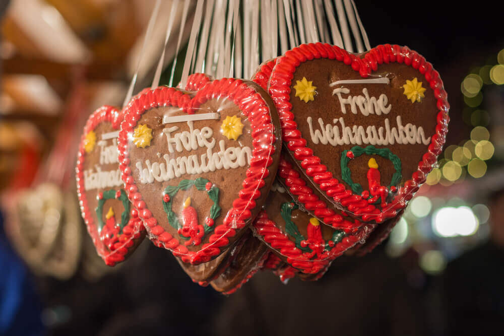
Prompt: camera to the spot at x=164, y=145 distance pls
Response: 0.530 meters

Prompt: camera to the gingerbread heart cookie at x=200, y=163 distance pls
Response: 0.517 meters

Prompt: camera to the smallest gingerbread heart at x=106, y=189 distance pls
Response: 0.596 meters

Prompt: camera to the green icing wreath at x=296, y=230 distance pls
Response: 0.546 meters

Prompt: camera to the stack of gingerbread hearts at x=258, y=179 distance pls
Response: 0.502 meters

